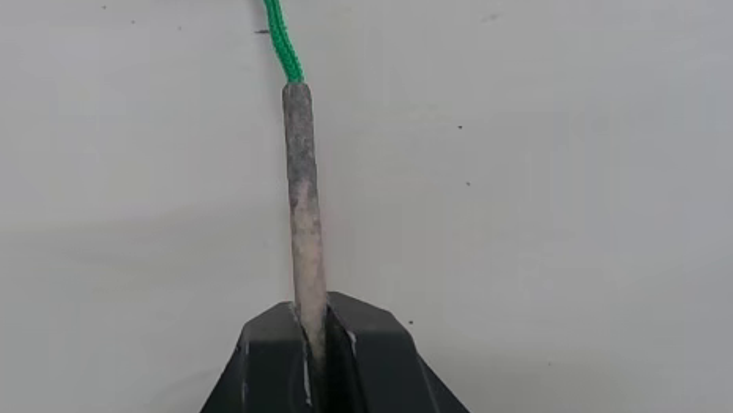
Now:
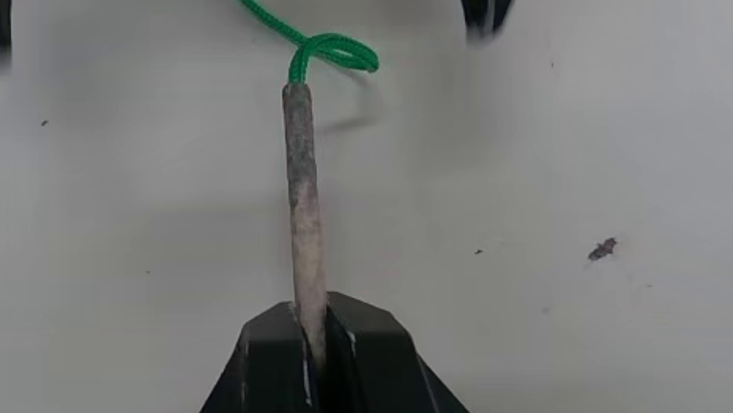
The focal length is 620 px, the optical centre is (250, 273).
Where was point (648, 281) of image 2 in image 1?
out of view
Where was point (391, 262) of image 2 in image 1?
out of view
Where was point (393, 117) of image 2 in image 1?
out of view
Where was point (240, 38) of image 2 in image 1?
out of view
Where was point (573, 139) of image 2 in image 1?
out of view
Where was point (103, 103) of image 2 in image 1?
out of view
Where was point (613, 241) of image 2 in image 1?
out of view
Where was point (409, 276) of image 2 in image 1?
out of view
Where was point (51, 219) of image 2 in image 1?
out of view
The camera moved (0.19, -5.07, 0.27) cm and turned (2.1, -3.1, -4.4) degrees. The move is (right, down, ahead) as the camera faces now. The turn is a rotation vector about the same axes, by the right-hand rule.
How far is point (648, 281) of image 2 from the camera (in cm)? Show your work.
Same point in image 1: out of view, so can't triangulate
Estimated depth ≈ 12.5 cm
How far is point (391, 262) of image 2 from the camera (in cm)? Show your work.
Same point in image 1: out of view, so can't triangulate
Estimated depth ≈ 12.6 cm
